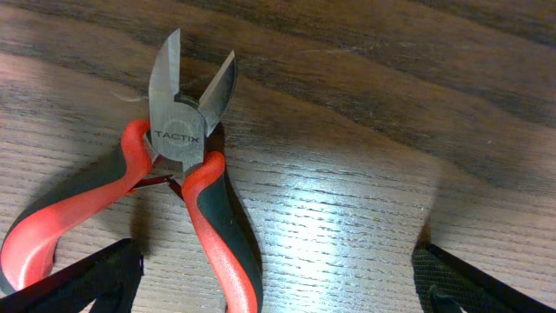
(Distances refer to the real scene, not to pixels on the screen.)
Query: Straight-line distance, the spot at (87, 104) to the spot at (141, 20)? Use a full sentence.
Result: The direct distance between the spot at (87, 104) and the spot at (141, 20) works out to 2.9 cm.
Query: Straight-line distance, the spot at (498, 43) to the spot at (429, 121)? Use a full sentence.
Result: The direct distance between the spot at (498, 43) and the spot at (429, 121) works out to 2.3 cm.
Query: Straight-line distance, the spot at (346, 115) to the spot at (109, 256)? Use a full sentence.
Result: The direct distance between the spot at (346, 115) and the spot at (109, 256) works out to 7.7 cm.
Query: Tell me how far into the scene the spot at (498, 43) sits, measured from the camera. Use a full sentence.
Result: Measured from the camera, the spot at (498, 43) is 6.7 cm away.
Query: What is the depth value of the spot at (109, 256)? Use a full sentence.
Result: Seen from the camera, the spot at (109, 256) lies at a depth of 7.9 cm.
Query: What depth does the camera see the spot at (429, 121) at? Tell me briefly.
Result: The depth of the spot at (429, 121) is 7.7 cm.
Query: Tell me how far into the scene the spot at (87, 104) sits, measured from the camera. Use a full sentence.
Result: The distance between the lens and the spot at (87, 104) is 7.7 cm.
